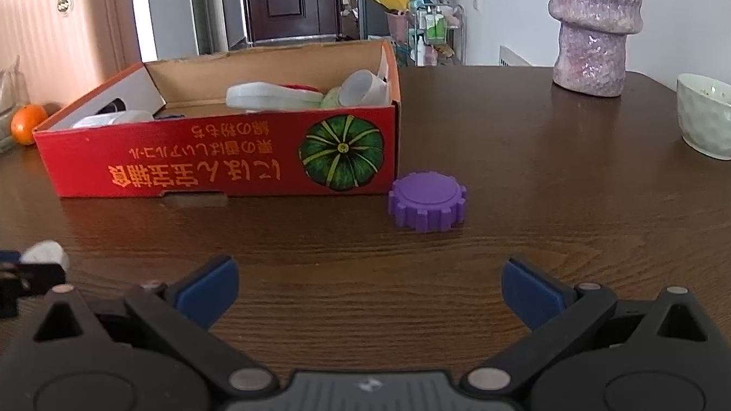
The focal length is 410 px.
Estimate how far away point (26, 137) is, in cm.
41.5
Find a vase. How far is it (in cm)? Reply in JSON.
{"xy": [595, 1], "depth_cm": 42.4}
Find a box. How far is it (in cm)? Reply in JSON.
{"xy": [205, 146], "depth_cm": 27.8}
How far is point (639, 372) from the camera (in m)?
0.050
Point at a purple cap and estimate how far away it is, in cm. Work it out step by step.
Location: (426, 203)
Opposite edges: (388, 202), (465, 202)
Apparent span = 465 - 388 = 77 px
True span ≈ 5.1 cm
Distance from the camera = focal length · true span / apparent span = 410 · 5.1 / 77 = 27.2 cm
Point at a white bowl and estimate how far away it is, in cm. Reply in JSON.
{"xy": [717, 121], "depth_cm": 30.3}
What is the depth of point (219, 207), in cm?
29.3
